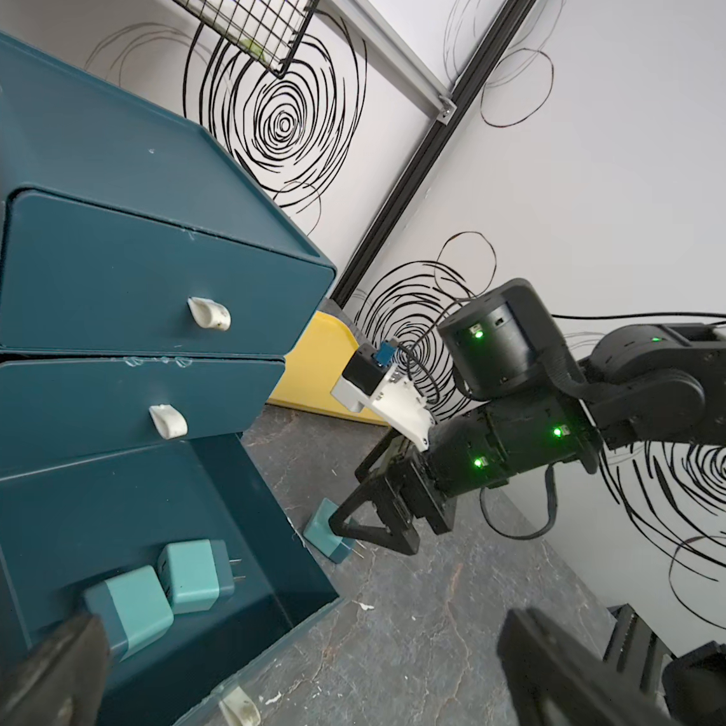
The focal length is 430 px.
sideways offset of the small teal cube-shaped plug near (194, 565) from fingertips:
left 3.0 in
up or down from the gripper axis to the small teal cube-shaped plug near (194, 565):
down
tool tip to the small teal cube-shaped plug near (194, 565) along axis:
6.1 in
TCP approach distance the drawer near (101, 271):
5.1 in
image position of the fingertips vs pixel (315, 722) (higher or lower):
higher
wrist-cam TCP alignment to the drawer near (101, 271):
left 3.5 in / up 1.8 in
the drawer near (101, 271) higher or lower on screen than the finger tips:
higher
